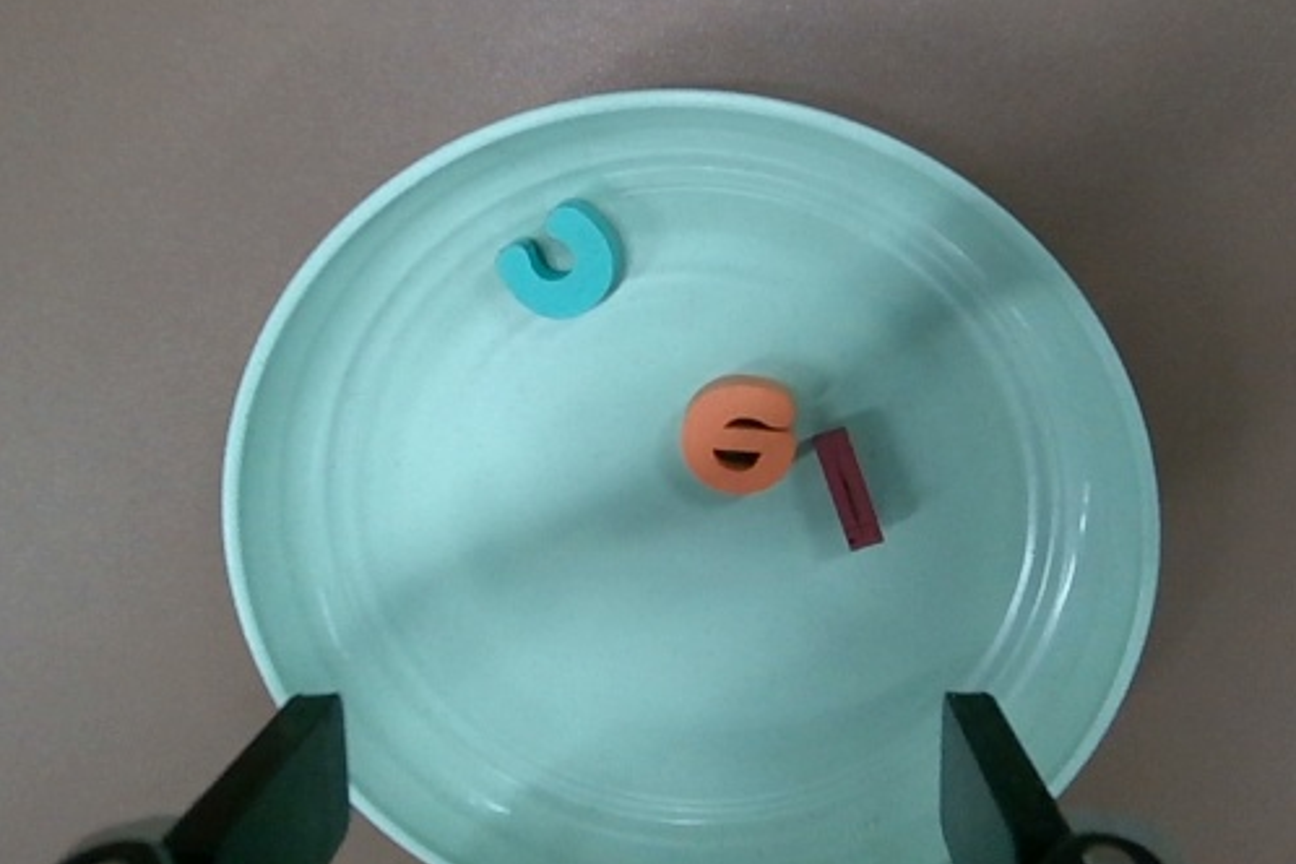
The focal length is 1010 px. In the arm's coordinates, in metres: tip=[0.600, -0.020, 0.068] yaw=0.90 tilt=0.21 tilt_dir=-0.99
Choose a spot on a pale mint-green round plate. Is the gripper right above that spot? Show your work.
Pale mint-green round plate: at (641, 706)
Spot straight below the gripper: (684, 522)
Error right in the image ~ -0.012 m
Error up in the image ~ -0.048 m
Image right, in the arm's axes = (cos(yaw), sin(yaw)) = (cos(0.90), sin(0.90)) = (0.622, 0.783)
Image up, in the arm's axes = (-sin(yaw), cos(yaw)) = (-0.783, 0.622)
Move = error right * image right + error up * image up = -0.012 * (0.622, 0.783) + (-0.048) * (-0.783, 0.622) = (0.030, -0.039) m
Target = tip + move = (0.600, -0.020) + (0.030, -0.039) = (0.630, -0.059) m
Length of the move = sqrt(0.030**2 + (-0.039)**2) = 0.049 m
Lined up (within 0.02 m)? 0.049 >= 0.02, so no
